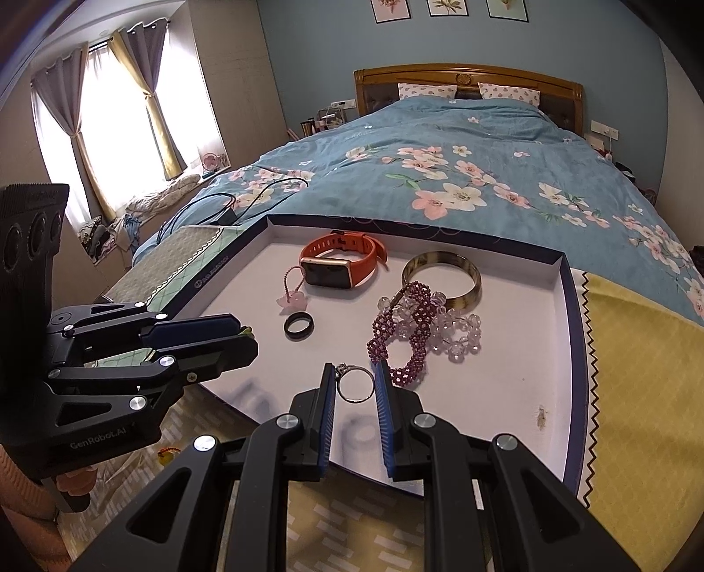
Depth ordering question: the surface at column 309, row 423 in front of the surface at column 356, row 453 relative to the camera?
Yes.

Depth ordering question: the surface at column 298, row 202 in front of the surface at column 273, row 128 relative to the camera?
Yes.

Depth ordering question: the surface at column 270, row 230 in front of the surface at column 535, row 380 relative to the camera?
No.

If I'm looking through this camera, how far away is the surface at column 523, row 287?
It's 18.6 centimetres away.

